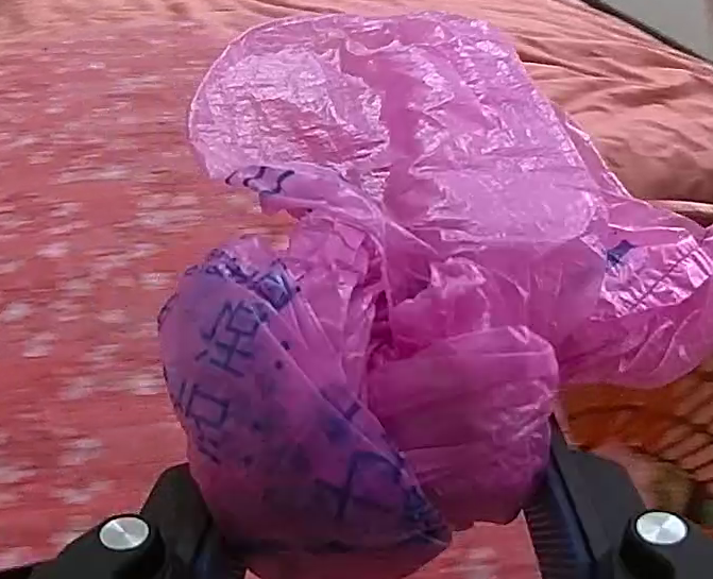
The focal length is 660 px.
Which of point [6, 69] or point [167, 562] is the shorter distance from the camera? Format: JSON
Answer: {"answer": "point [167, 562]"}
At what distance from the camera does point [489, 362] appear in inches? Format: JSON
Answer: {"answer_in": 3.5}
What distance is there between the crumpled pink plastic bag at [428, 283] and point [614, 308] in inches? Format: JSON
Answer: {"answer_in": 1.4}
